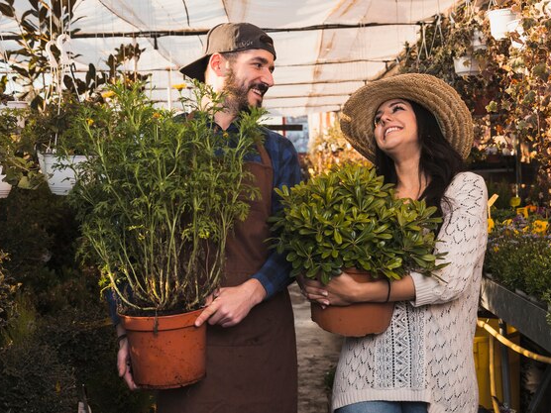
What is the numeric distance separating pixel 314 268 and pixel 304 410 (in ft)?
9.77

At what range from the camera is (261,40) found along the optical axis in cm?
215

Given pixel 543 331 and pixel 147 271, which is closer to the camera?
pixel 147 271

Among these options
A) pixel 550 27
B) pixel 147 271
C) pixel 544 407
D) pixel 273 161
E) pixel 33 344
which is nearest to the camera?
pixel 147 271

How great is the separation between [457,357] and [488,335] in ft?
5.80

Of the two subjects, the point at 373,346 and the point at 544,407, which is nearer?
the point at 373,346

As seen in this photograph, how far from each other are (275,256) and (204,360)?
1.08 feet

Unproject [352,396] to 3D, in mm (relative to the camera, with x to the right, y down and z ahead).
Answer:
(199, 493, 2074)

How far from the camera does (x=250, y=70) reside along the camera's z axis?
214 cm

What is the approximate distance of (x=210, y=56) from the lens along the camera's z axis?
2214 mm

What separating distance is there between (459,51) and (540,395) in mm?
2717

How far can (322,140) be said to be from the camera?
13475 millimetres

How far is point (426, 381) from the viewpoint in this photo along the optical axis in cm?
204

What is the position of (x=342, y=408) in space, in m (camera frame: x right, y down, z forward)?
(0.18, 0.53, 2.10)

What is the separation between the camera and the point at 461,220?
2.04 metres

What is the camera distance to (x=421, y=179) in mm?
2230

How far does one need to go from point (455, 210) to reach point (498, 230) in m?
1.94

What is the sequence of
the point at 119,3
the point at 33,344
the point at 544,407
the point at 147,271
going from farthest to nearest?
the point at 119,3, the point at 544,407, the point at 33,344, the point at 147,271

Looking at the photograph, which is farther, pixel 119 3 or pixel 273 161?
pixel 119 3

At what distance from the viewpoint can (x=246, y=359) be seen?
6.80 ft

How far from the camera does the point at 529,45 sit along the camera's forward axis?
4182 millimetres

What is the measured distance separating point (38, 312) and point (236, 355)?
6.06 feet

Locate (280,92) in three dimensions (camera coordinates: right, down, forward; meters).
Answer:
(0.09, -1.89, 13.29)
